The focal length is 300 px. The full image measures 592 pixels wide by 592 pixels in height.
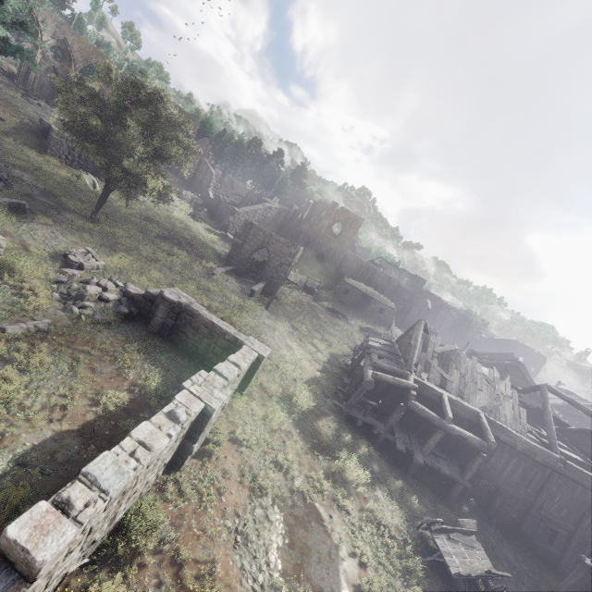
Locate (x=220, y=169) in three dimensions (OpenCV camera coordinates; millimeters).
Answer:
(-20216, -33858, 79375)

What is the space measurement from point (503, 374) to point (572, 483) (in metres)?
6.56

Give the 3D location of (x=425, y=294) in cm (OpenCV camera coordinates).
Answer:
(3073, -33, 7000)

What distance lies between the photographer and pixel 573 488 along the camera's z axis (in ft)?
54.6

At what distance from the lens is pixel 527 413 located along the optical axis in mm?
24750

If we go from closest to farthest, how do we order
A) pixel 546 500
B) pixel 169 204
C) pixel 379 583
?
pixel 379 583
pixel 546 500
pixel 169 204

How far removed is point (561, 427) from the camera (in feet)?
76.2

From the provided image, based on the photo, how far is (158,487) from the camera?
8.41 meters

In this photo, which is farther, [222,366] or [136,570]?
[222,366]

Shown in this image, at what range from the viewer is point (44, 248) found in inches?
569

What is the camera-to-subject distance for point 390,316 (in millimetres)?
40875

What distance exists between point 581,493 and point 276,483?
59.5 ft

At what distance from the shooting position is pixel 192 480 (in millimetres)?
9156

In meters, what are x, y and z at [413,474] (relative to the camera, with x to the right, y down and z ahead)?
(6.51, 9.82, 16.33)

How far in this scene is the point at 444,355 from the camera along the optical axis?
20.8m

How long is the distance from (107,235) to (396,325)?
140 ft

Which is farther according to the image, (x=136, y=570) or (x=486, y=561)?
(x=486, y=561)

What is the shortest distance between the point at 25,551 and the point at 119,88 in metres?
21.8

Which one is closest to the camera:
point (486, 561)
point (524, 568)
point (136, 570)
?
point (136, 570)

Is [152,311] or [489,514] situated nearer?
[152,311]

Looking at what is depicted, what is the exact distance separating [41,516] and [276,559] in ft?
22.3

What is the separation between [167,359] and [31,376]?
4893mm

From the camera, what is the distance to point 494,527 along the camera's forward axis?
54.5 feet
